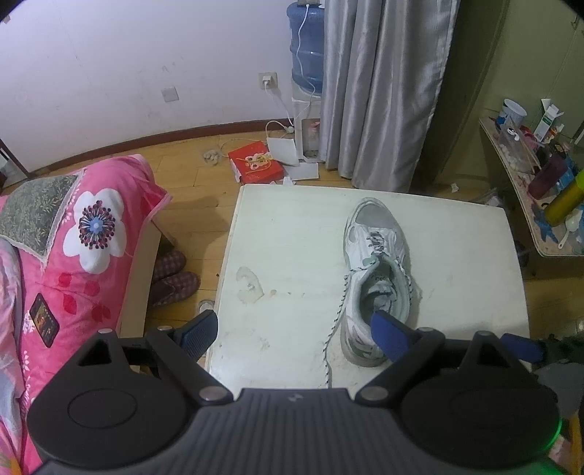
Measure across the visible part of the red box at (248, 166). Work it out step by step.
Real size: about 19.4 cm
Edges: (233, 171), (273, 159)
Apparent size = sqrt((273 - 233)^2 + (171 - 159)^2) = 42 px
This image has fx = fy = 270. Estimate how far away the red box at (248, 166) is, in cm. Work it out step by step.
Distance from the camera = focal length * real size / apparent size = 270 * 19.4 / 42 = 124.7 cm
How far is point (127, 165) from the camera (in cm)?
70.3
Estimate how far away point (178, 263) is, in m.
1.057
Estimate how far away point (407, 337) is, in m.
0.098
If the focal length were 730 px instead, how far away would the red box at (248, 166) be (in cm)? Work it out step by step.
Distance from the camera = focal length * real size / apparent size = 730 * 19.4 / 42 = 337.2 cm
